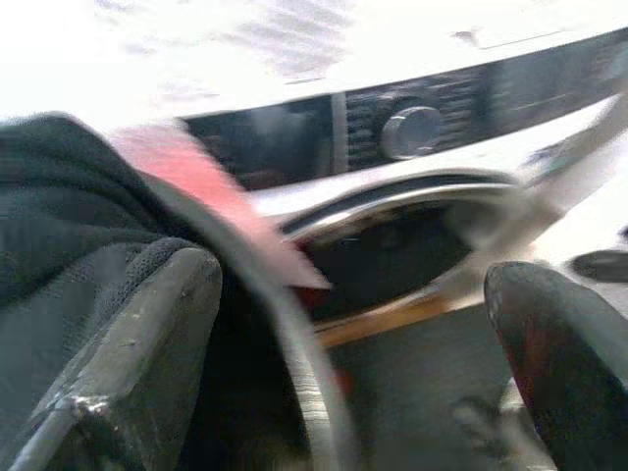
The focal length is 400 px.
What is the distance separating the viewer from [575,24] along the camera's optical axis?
31.9cm

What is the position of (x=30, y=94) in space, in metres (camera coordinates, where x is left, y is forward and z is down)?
(0.129, 0.177, -0.063)

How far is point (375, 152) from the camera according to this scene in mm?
351

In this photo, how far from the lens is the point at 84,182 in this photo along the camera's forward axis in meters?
0.132

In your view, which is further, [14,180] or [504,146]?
[504,146]

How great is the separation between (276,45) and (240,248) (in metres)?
0.125

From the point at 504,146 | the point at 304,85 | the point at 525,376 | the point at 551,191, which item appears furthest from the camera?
the point at 551,191

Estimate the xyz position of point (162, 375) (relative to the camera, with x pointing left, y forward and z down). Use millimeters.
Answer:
(25, 65, 23)

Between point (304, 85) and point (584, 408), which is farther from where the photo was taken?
point (304, 85)

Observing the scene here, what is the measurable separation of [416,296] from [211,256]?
792 mm

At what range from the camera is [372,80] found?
267 mm

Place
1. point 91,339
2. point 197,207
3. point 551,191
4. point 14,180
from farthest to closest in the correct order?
point 551,191
point 197,207
point 14,180
point 91,339

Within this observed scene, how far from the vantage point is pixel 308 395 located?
130mm

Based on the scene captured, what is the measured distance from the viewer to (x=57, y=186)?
0.413ft

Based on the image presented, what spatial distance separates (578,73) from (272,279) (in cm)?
37.8

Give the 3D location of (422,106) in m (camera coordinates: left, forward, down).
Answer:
(-0.086, 0.328, -0.106)

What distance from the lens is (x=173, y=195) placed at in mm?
168

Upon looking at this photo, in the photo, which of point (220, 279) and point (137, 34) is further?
point (137, 34)

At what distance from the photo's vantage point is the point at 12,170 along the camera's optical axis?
12.1cm

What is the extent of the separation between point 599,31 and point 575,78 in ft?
0.144

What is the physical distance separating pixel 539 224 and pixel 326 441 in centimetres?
64.4

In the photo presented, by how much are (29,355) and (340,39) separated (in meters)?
0.212

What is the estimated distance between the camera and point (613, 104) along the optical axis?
0.438 metres
